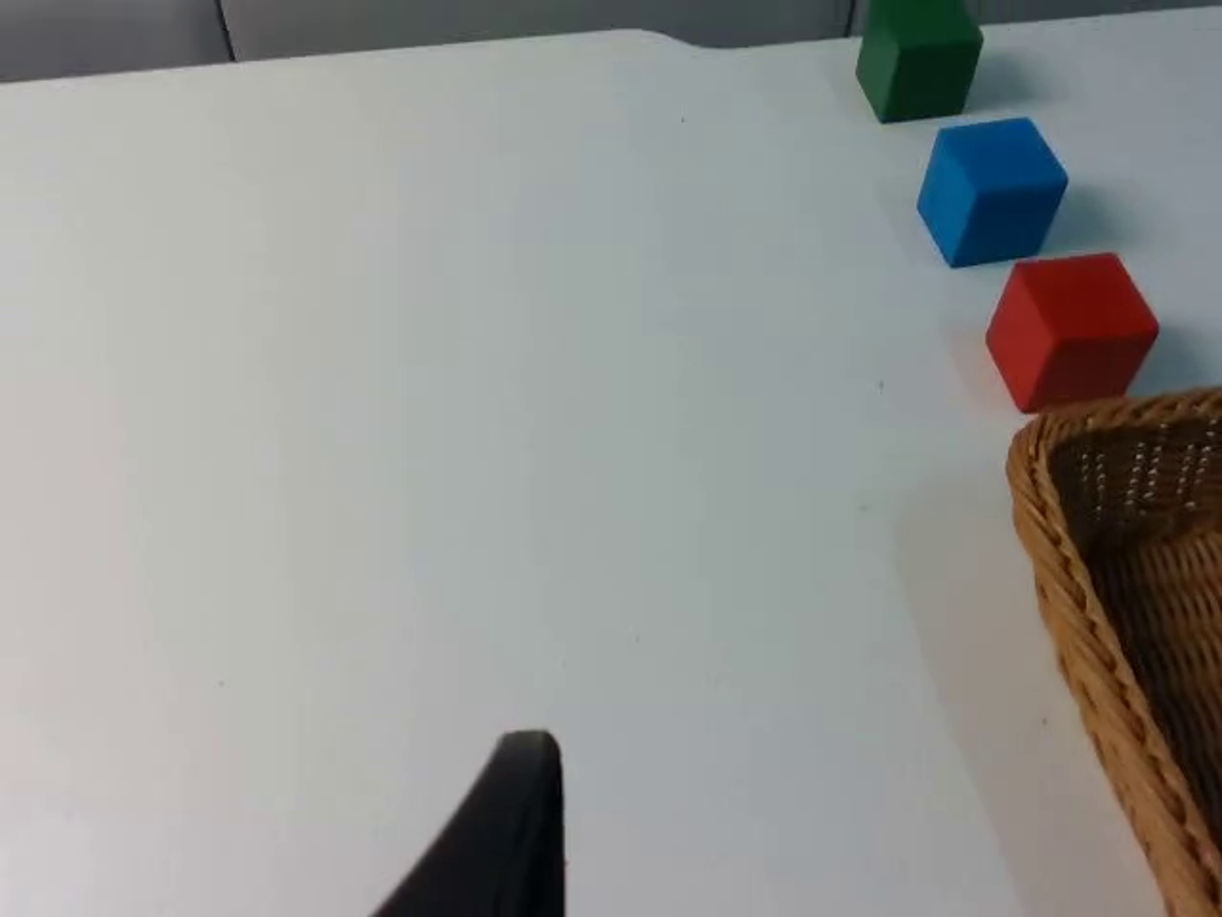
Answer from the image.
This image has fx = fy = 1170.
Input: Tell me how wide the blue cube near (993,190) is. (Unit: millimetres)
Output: Probably around 74 millimetres.
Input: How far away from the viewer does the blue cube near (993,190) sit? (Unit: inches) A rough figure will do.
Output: The camera is 22 inches from the blue cube near (993,190).
